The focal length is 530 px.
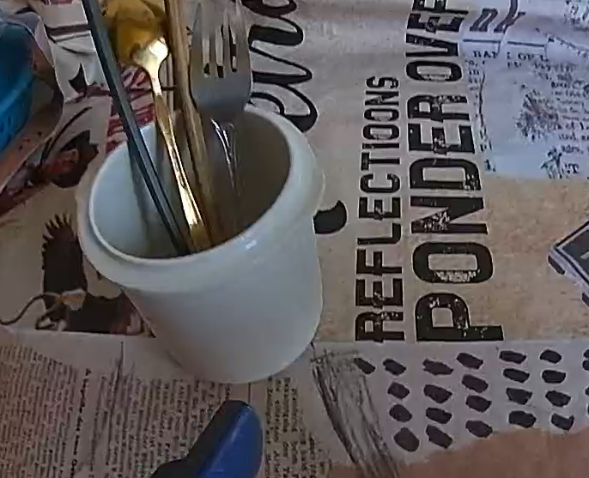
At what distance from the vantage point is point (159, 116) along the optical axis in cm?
21.5

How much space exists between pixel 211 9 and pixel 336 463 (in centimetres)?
33.4

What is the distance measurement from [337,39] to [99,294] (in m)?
0.26

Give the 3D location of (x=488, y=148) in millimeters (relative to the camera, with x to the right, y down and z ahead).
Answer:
(121, -59, 316)

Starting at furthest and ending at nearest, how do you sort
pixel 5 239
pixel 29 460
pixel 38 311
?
pixel 5 239, pixel 38 311, pixel 29 460

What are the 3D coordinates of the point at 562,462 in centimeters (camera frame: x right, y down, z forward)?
(11.1, 9.8, 19.1)

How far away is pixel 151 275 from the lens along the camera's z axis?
6.65 inches

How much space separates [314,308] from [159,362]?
85 millimetres

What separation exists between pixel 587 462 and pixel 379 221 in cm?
16.6

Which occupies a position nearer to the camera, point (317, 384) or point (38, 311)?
point (317, 384)

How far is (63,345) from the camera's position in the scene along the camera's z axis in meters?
0.27

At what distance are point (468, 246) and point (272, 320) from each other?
12.2 cm

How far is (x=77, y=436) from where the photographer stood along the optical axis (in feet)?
0.77

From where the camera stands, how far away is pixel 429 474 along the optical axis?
200 millimetres

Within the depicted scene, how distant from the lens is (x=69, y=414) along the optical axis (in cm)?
24.3

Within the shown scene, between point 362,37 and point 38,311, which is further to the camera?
point 362,37

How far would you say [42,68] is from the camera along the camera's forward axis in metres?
0.34

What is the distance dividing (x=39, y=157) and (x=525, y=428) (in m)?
0.37

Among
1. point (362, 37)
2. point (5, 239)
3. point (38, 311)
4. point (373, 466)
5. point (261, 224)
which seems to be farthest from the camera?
point (362, 37)

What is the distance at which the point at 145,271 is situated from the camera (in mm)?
170

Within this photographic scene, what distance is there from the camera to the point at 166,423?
0.764ft

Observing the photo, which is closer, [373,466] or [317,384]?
[373,466]

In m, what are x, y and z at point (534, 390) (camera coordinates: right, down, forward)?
(0.107, 0.069, 0.215)
